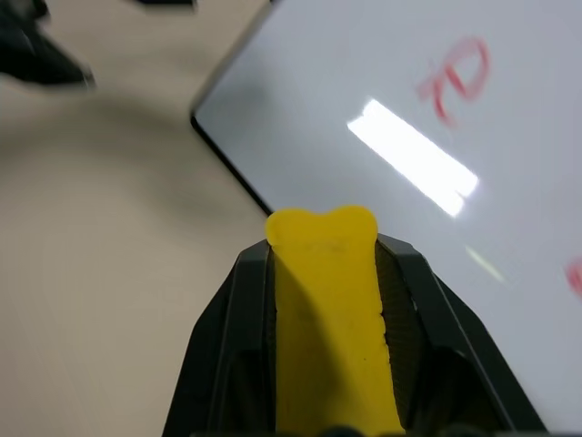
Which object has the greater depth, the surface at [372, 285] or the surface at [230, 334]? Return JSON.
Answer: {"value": "surface at [372, 285]"}
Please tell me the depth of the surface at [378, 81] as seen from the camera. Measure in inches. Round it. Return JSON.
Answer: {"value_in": 7}
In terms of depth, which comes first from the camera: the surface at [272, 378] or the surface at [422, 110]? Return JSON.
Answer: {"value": "surface at [272, 378]"}
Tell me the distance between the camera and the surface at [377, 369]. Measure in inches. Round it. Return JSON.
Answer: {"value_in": 3}
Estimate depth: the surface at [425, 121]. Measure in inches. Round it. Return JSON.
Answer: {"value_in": 6}
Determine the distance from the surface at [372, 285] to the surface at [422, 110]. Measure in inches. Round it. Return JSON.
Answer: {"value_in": 4}
